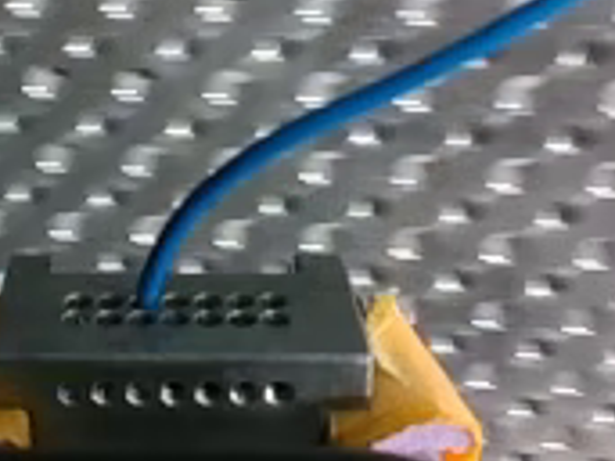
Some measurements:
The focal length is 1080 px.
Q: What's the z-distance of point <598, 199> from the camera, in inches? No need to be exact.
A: 10 in.
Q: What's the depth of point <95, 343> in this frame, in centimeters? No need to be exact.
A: 12 cm.
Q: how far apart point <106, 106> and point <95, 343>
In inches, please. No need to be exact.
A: 5 in.
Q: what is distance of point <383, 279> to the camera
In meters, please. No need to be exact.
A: 0.26 m.
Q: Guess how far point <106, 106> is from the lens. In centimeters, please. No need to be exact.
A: 23 cm.
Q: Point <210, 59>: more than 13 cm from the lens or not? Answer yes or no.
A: Yes.
